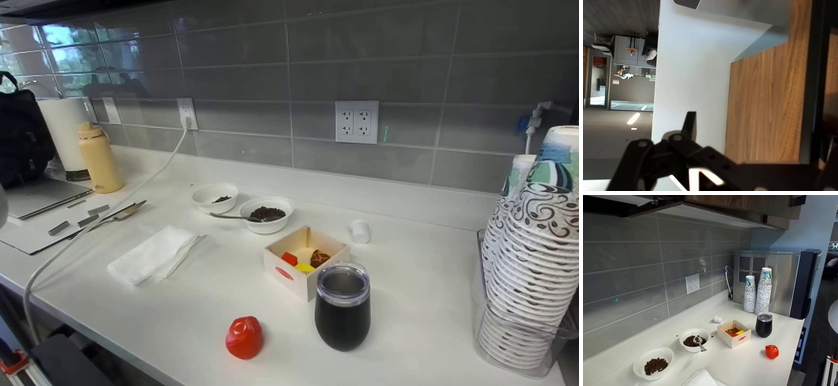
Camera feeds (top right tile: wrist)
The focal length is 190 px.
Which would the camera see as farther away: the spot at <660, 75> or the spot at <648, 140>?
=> The spot at <660, 75>.
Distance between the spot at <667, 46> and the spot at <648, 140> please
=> 74.3 cm.
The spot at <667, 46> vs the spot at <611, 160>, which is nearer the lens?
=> The spot at <667, 46>.
